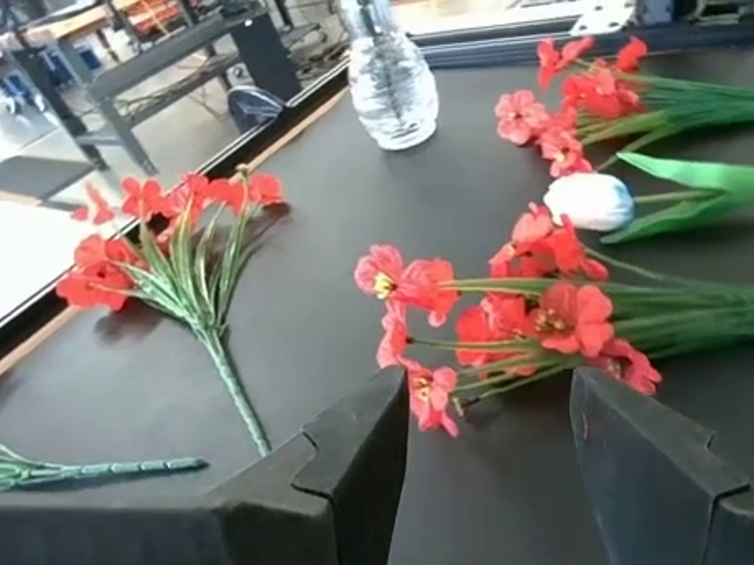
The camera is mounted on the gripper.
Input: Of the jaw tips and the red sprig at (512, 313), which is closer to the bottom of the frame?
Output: The jaw tips.
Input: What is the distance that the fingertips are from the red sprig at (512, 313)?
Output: 13.5 centimetres.
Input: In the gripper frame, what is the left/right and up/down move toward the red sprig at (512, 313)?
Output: Right by 1.9 centimetres and down by 3.3 centimetres.
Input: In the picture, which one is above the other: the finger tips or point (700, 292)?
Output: Point (700, 292).
